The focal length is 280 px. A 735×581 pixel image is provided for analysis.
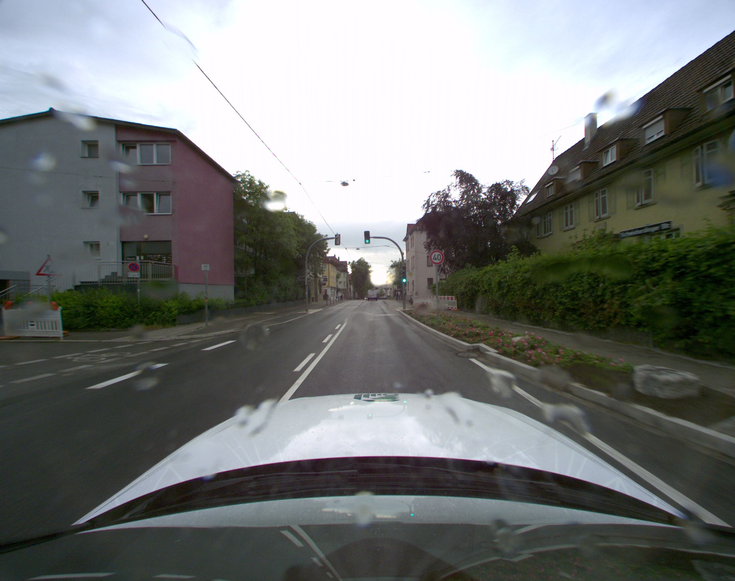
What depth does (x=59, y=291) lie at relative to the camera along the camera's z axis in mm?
11805

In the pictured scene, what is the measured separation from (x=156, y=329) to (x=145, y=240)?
5.87 metres

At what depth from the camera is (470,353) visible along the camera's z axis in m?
6.71

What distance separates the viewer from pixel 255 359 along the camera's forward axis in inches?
250

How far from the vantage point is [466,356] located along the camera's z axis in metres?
6.19

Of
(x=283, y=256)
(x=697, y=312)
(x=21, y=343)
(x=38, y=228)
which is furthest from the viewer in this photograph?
(x=283, y=256)

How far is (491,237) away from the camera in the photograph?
62.5 feet

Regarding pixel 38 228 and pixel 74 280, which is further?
pixel 38 228

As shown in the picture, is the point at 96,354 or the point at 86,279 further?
the point at 86,279

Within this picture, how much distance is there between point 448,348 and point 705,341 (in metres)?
4.84

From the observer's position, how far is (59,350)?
796 centimetres

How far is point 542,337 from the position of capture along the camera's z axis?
25.5 ft

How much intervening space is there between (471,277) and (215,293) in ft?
54.8

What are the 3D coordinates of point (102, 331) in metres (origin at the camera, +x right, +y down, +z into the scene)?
(-11.03, 1.73, 11.21)

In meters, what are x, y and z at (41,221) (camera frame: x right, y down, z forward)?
(-17.58, -3.52, 14.61)

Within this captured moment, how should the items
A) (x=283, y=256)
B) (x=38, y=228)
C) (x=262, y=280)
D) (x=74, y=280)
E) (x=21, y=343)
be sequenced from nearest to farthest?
(x=21, y=343), (x=74, y=280), (x=38, y=228), (x=262, y=280), (x=283, y=256)

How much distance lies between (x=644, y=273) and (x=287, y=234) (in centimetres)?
2063

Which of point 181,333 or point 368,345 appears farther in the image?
point 181,333

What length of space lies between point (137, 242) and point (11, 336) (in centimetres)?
665

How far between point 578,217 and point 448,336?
1583cm

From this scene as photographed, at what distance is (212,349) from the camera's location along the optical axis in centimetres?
774

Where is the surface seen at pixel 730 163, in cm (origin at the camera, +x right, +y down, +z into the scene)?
(337, -116, 259)

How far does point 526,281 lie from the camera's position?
413 inches
